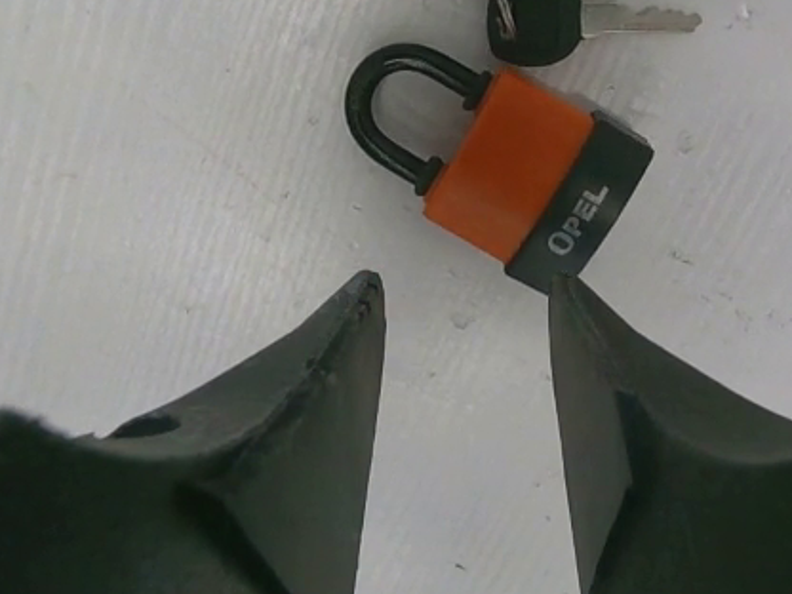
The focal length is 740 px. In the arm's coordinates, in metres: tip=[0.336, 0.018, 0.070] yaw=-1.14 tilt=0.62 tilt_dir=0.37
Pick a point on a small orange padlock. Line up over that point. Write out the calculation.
Small orange padlock: pixel (537, 185)
Going straight down, the gripper lands at: (463, 238)
Gap right in the picture ≈ 0.018 m
Gap up in the picture ≈ 0.014 m
Picture right, in the arm's axes = (cos(yaw), sin(yaw)) = (cos(-1.14), sin(-1.14)) = (0.418, -0.909)
Picture up, in the arm's axes = (-sin(yaw), cos(yaw)) = (0.909, 0.418)
Move = gap right * picture right + gap up * picture up = 0.018 * (0.418, -0.909) + 0.014 * (0.909, 0.418) = (0.020, -0.011) m
New position = tip + move = (0.336, 0.018) + (0.020, -0.011) = (0.356, 0.007) m
Distance to move = sqrt(0.020^2 + (-0.011)^2) = 0.023 m
Already lined up (within 0.02 m)? 0.023 >= 0.02, so no
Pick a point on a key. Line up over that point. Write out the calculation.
Key: pixel (554, 19)
Going straight down, the gripper lands at: (463, 238)
Gap right in the picture ≈ 0.023 m
Gap up in the picture ≈ 0.051 m
Picture right, in the arm's axes = (cos(yaw), sin(yaw)) = (cos(-1.14), sin(-1.14)) = (0.418, -0.909)
Picture up, in the arm's axes = (-sin(yaw), cos(yaw)) = (0.909, 0.418)
Move = gap right * picture right + gap up * picture up = 0.023 * (0.418, -0.909) + 0.051 * (0.909, 0.418) = (0.056, 0.000) m
New position = tip + move = (0.336, 0.018) + (0.056, 0.000) = (0.392, 0.018) m
Distance to move = sqrt(0.056^2 + 0.000^2) = 0.056 m
Already lined up (within 0.02 m)? 0.056 >= 0.02, so no
